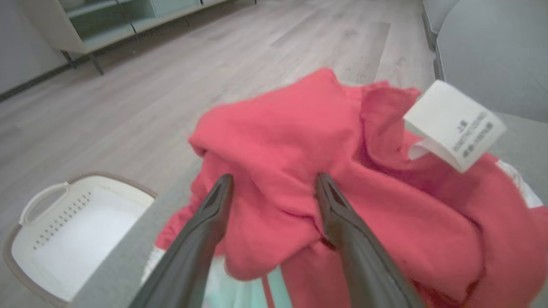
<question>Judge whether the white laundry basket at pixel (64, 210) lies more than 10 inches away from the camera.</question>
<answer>yep</answer>
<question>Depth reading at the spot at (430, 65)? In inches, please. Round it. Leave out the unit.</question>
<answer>46</answer>
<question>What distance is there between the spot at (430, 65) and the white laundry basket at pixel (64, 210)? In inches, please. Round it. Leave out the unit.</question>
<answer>67</answer>
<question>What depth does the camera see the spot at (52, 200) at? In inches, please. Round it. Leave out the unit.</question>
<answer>19</answer>
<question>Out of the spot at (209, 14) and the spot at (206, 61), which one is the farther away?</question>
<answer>spot at (209, 14)</answer>
